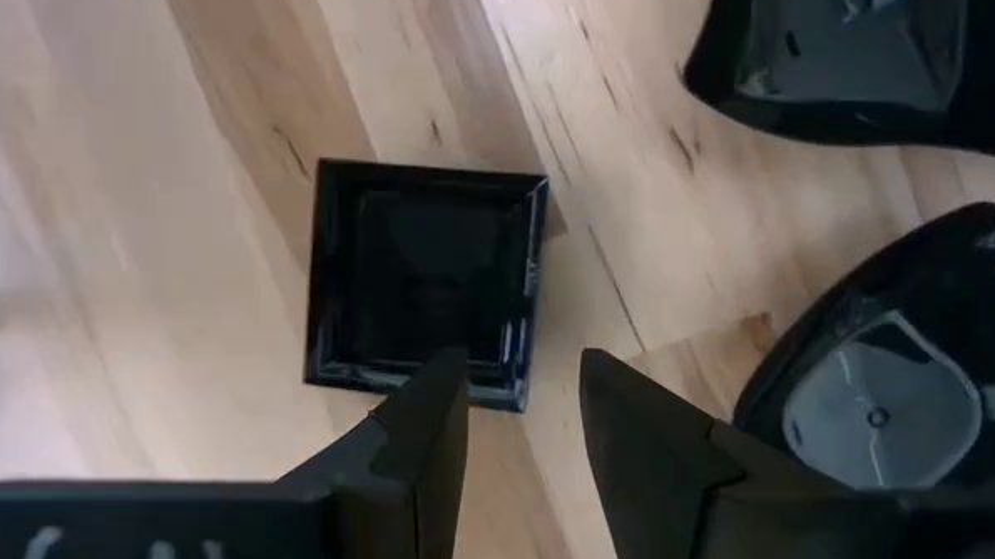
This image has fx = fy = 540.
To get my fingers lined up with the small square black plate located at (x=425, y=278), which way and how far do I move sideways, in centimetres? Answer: left by 2.7
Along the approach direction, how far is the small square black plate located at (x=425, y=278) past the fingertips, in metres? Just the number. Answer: 0.046
